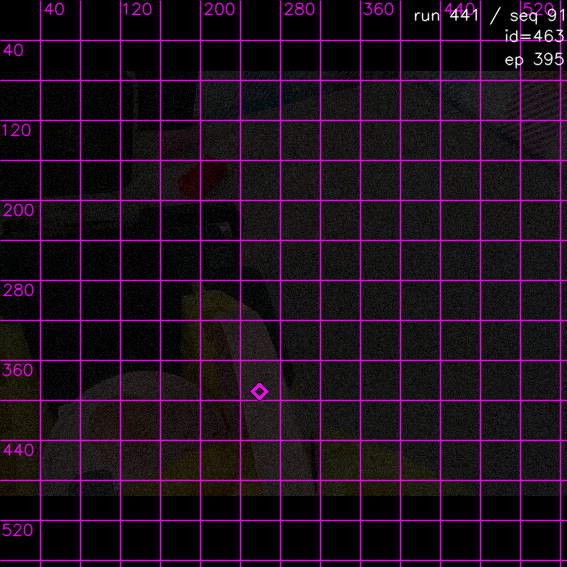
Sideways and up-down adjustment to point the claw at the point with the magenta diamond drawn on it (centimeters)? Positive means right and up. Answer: (-0.6, 2.5)
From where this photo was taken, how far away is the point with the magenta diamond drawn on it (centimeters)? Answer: 7.2
